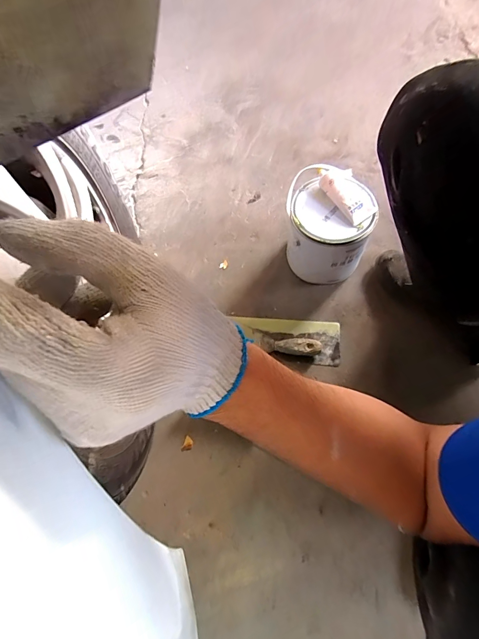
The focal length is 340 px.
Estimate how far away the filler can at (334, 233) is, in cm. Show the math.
Endpoints: (326, 164), (326, 285)
Real size ≈ 24.3 cm
Size in the image = 285 - 164 = 121 px
Distance = focal length · real size / size in the image = 340 · 24.3 / 121 = 68.3 cm
